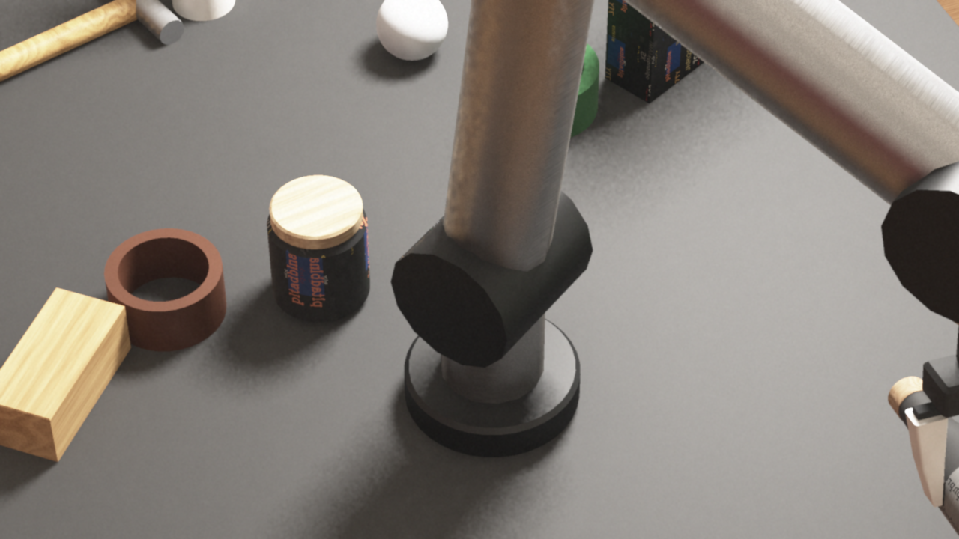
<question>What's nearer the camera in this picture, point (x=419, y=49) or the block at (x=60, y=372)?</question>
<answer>block at (x=60, y=372)</answer>
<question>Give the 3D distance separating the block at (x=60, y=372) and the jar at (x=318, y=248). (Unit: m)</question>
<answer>0.23</answer>
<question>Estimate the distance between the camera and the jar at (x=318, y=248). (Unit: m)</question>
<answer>2.02</answer>
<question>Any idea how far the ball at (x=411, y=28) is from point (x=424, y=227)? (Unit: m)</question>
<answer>0.22</answer>
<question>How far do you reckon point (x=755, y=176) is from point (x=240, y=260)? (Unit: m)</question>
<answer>0.46</answer>
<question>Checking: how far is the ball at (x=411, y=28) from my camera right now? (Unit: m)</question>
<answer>2.27</answer>
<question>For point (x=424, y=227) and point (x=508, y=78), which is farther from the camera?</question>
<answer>point (x=424, y=227)</answer>
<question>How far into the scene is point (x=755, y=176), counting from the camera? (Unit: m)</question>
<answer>2.21</answer>
